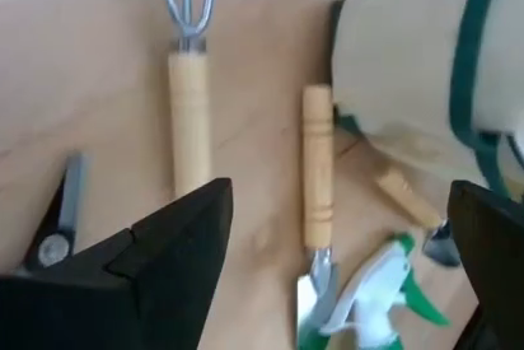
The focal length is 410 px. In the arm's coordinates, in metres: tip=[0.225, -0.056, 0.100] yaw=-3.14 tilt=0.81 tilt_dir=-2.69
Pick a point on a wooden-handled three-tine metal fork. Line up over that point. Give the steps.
Wooden-handled three-tine metal fork: pixel (186, 57)
Spot straight below the gripper: (158, 162)
Error right in the image ≈ 0.005 m
Error up in the image ≈ 0.046 m
Image right, in the arm's axes = (cos(yaw), sin(yaw)) = (cos(-3.14), sin(-3.14)) = (-1.000, -0.002)
Image up, in the arm's axes = (-sin(yaw), cos(yaw)) = (0.002, -1.000)
Move = error right × image right + error up × image up = 0.005 × (-1.000, -0.002) + 0.046 × (0.002, -1.000) = (-0.005, -0.046) m
Goal = tip + move = (0.225, -0.056) + (-0.005, -0.046) = (0.220, -0.102) m
Distance to move = √((-0.005)² + (-0.046)²) = 0.046 m
Lined up already (within 0.02 m)? 0.046 ≥ 0.02, so no
